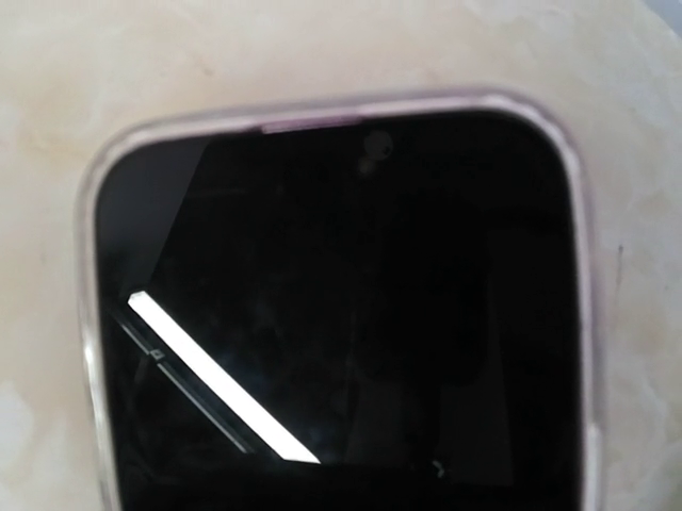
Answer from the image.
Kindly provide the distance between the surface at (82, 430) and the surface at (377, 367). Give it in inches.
Around 2.4 in.

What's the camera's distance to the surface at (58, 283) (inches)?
Somewhere near 4.0 in.

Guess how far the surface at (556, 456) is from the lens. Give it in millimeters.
It's 119 mm away.

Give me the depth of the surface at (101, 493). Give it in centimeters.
Estimated at 9.6 cm.

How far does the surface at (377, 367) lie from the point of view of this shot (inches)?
Depth: 4.3 in.

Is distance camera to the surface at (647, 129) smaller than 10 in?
Yes

